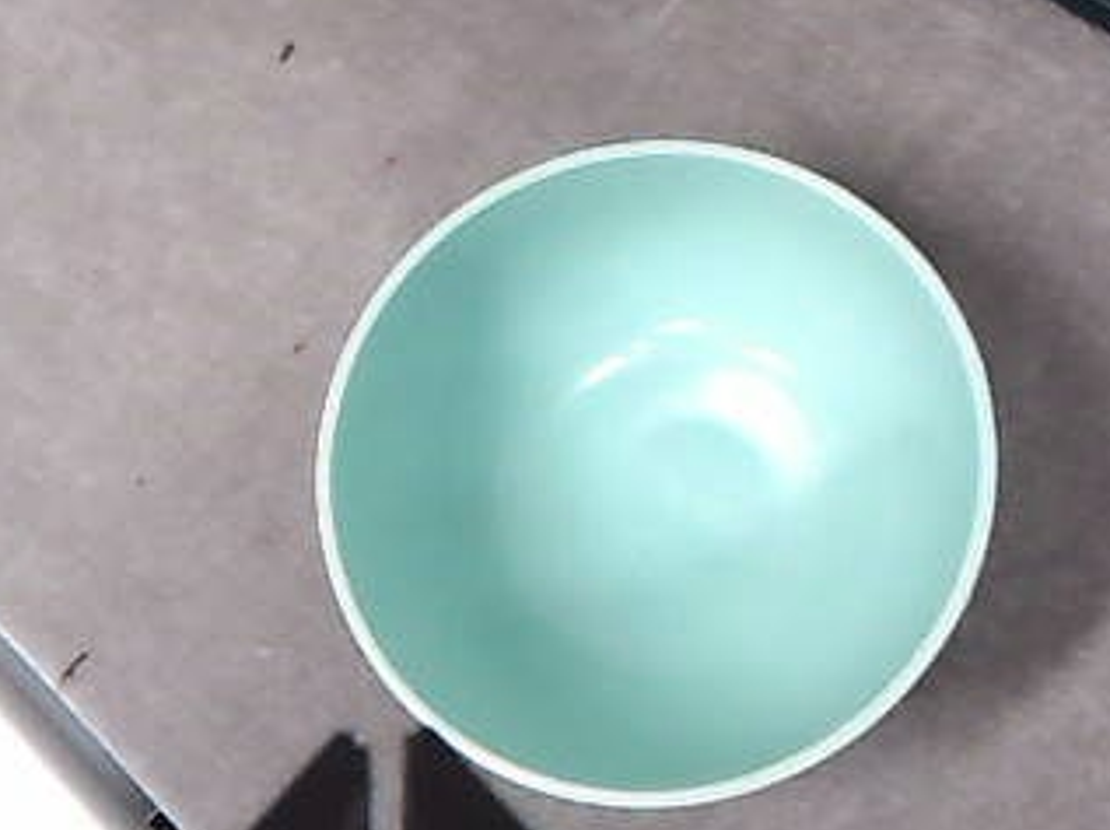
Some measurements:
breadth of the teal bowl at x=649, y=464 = 5 in
